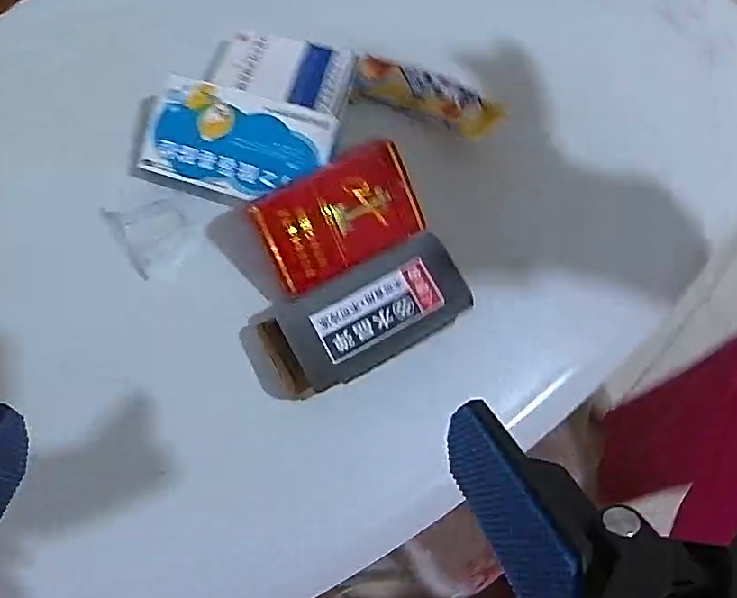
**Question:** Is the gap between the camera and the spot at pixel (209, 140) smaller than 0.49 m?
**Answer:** yes

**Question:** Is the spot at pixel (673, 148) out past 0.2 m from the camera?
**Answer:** yes

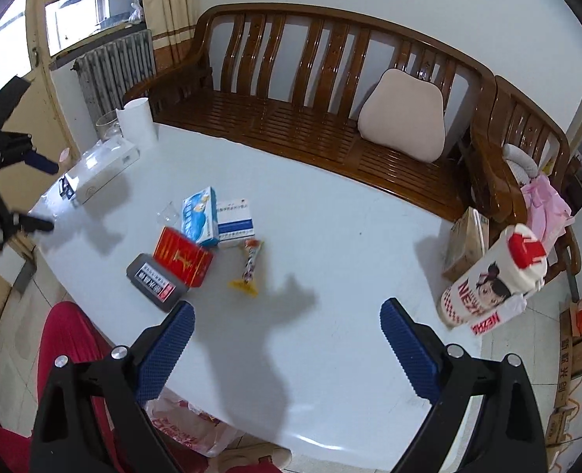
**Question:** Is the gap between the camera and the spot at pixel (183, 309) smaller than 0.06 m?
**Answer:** no

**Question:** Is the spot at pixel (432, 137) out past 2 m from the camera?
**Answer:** no

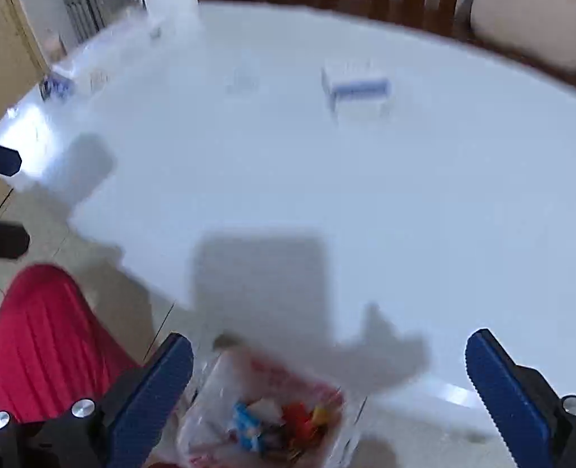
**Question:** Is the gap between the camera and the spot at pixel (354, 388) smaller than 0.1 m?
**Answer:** no

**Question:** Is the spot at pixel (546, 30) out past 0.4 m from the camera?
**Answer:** yes

